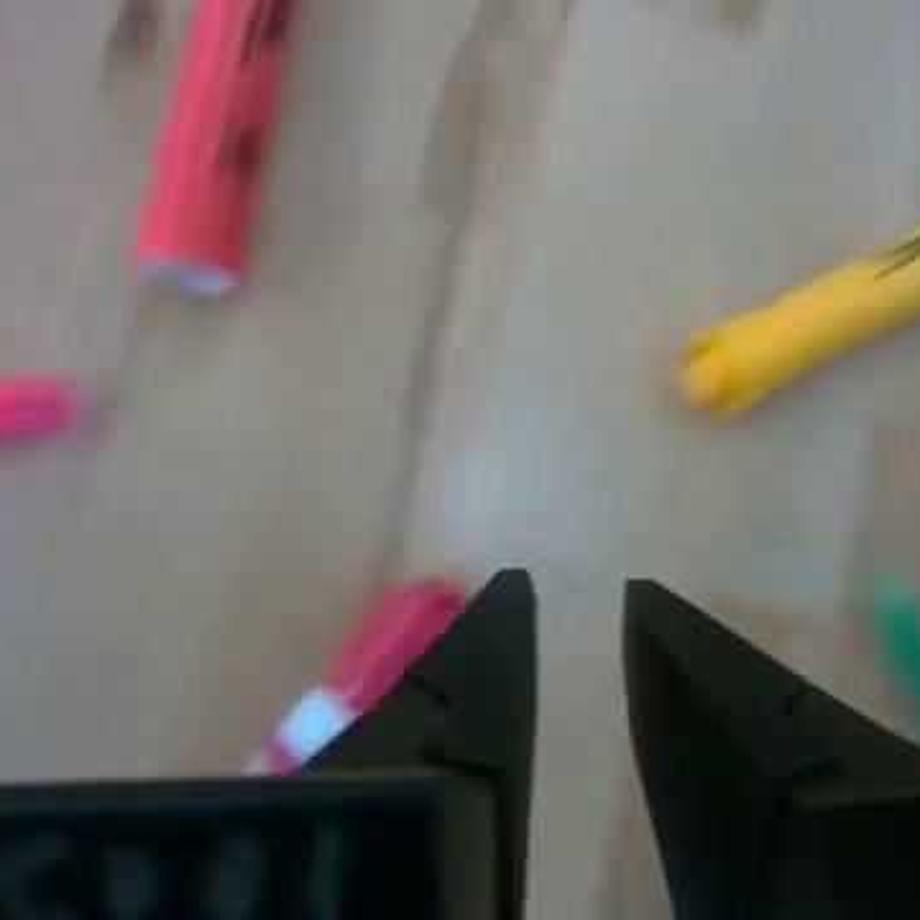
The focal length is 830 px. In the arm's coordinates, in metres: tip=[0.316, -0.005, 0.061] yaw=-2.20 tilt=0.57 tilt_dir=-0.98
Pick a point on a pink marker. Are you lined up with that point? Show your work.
Pink marker: at (417, 609)
Spot straight below the gripper: (509, 613)
Offset right in the image ≈ -0.019 m
Offset up in the image ≈ 0.001 m
Image right, in the arm's axes = (cos(yaw), sin(yaw)) = (cos(-2.20), sin(-2.20)) = (-0.589, -0.808)
Image up, in the arm's axes = (-sin(yaw), cos(yaw)) = (0.808, -0.589)
Move = offset right · image right + offset up · image up = -0.019 · (-0.589, -0.808) + 0.001 · (0.808, -0.589) = (0.012, 0.015) m
Target = tip + move = (0.316, -0.005) + (0.012, 0.015) = (0.328, 0.010) m
Distance to move = √(0.012² + 0.015²) = 0.019 m
Lined up (within 0.02 m)? 0.019 < 0.02, so yes
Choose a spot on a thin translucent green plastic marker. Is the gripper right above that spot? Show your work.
Thin translucent green plastic marker: at (918, 655)
Spot straight below the gripper: (509, 613)
Offset right in the image ≈ 0.090 m
Offset up in the image ≈ -0.008 m
Image right, in the arm's axes = (cos(yaw), sin(yaw)) = (cos(-2.20), sin(-2.20)) = (-0.589, -0.808)
Image up, in the arm's axes = (-sin(yaw), cos(yaw)) = (0.808, -0.589)
Move = offset right · image right + offset up · image up = 0.090 · (-0.589, -0.808) + (-0.008) · (0.808, -0.589) = (-0.059, -0.068) m
Target = tip + move = (0.316, -0.005) + (-0.059, -0.068) = (0.257, -0.073) m
Distance to move = √((-0.059)² + (-0.068)²) = 0.090 m
Lined up (within 0.02 m)? 0.090 ≥ 0.02, so no
